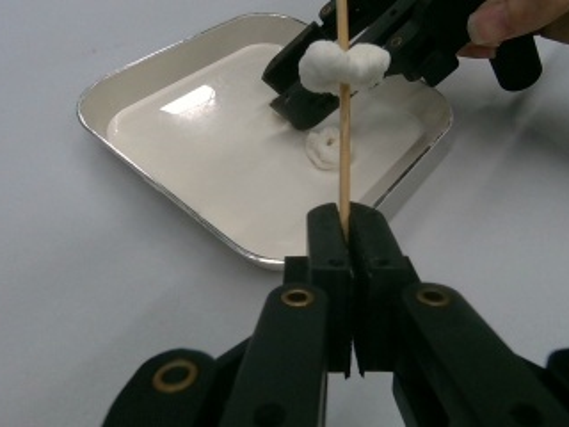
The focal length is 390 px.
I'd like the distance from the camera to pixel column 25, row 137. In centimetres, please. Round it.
20
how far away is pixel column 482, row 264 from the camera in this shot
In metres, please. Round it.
0.17
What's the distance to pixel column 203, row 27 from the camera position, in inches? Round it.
11
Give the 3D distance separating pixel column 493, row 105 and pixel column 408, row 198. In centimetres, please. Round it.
11
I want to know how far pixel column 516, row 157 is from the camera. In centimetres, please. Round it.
21
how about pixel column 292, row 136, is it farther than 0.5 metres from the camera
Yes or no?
no
